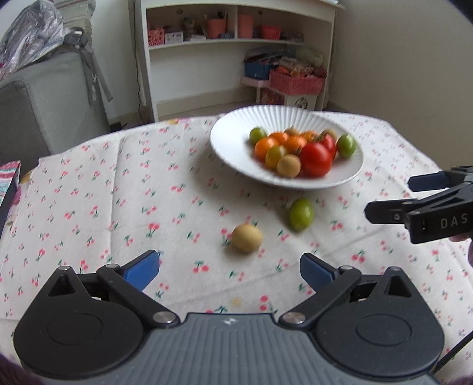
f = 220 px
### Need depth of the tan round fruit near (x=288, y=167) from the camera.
Roughly 9.0 inches from the viewpoint.

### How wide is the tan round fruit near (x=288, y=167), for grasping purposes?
Best guess: 1.0 inches.

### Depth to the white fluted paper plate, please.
Around 11.9 inches.

